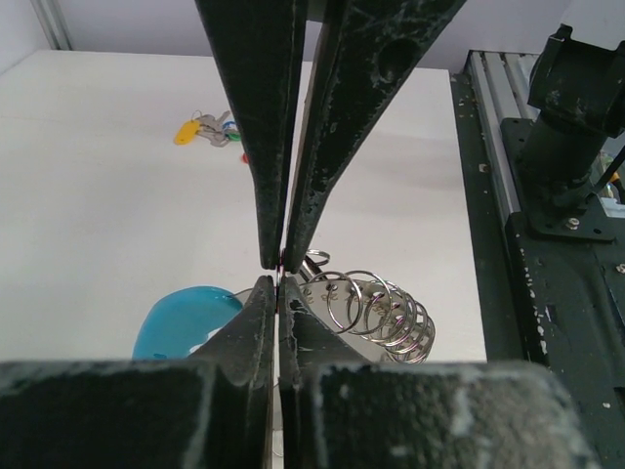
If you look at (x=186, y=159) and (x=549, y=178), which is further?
(x=186, y=159)

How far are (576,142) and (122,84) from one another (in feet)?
1.947

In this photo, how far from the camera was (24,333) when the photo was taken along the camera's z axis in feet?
1.046

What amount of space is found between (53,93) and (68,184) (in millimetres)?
243

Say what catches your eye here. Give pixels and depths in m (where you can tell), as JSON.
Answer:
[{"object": "hanging keyring", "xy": [374, 314]}, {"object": "keys", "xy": [204, 128], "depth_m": 0.530}]

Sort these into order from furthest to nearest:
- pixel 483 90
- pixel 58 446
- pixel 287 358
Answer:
pixel 483 90
pixel 287 358
pixel 58 446

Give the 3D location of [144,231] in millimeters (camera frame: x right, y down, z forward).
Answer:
(-166, -3, 403)

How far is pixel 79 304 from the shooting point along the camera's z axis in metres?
0.340

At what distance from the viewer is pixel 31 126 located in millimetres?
537

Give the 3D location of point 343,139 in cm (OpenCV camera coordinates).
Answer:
(0.7, -2.2, 9.8)

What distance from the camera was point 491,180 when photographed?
1.562 ft

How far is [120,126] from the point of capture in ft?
1.770

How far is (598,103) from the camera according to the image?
35.2 centimetres

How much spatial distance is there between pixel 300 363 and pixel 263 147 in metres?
0.051

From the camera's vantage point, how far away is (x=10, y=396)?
0.100ft

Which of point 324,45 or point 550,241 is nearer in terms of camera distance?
point 324,45

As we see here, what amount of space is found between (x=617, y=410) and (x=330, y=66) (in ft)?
1.048

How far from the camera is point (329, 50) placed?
0.084 meters
